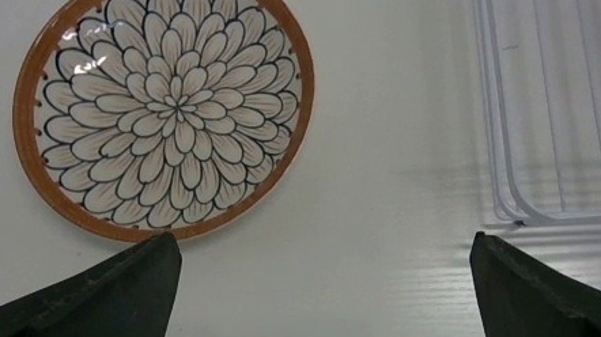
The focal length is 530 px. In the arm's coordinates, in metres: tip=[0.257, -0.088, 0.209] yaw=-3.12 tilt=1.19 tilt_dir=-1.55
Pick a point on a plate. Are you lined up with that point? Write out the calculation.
Plate: pixel (165, 91)
Where the gripper would land if lowered straight down: (337, 310)
Gap right in the image ≈ -0.122 m
Gap up in the image ≈ 0.154 m
Image right, in the arm's axes = (cos(yaw), sin(yaw)) = (cos(-3.12), sin(-3.12)) = (-1.000, -0.022)
Image up, in the arm's axes = (-sin(yaw), cos(yaw)) = (0.022, -1.000)
Move = gap right * image right + gap up * image up = -0.122 * (-1.000, -0.022) + 0.154 * (0.022, -1.000) = (0.125, -0.151) m
Target = tip + move = (0.257, -0.088) + (0.125, -0.151) = (0.382, -0.239) m
Length of the move = sqrt(0.125^2 + (-0.151)^2) = 0.196 m
Lined up (within 0.02 m)? 0.196 >= 0.02, so no
